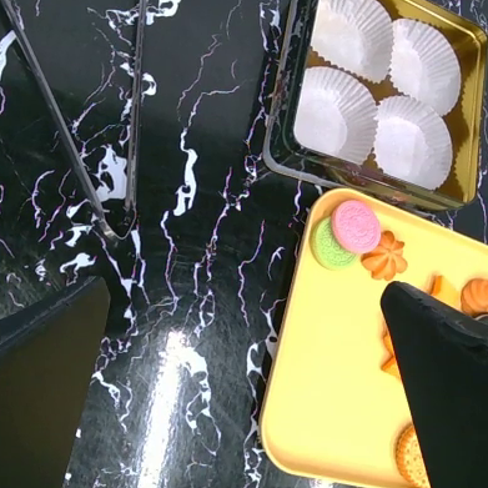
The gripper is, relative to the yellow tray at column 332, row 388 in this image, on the left.
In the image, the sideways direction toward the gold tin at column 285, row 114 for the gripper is right.
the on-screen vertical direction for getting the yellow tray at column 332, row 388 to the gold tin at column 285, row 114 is up
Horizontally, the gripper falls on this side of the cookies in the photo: left
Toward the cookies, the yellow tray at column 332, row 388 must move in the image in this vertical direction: up.
